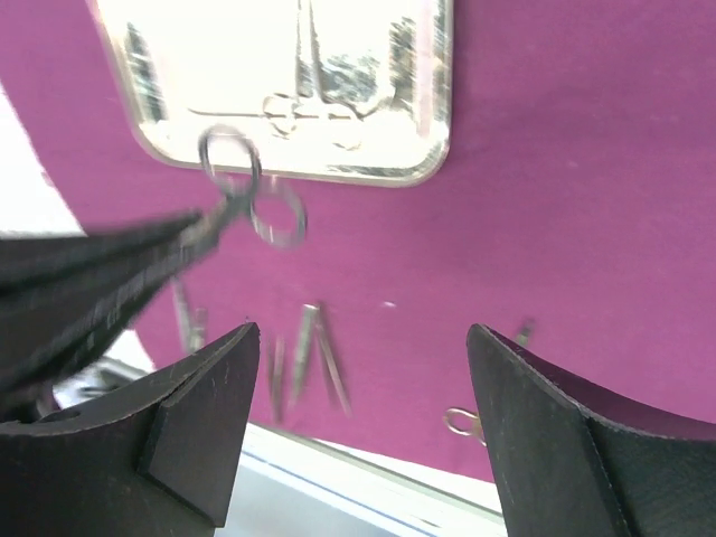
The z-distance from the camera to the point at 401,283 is 311 millimetres.
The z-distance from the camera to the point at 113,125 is 357 millimetres.
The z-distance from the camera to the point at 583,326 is 266 millimetres.
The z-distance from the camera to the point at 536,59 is 207 millimetres.
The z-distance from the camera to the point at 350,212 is 298 millimetres.
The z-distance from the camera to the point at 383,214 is 287 millimetres.
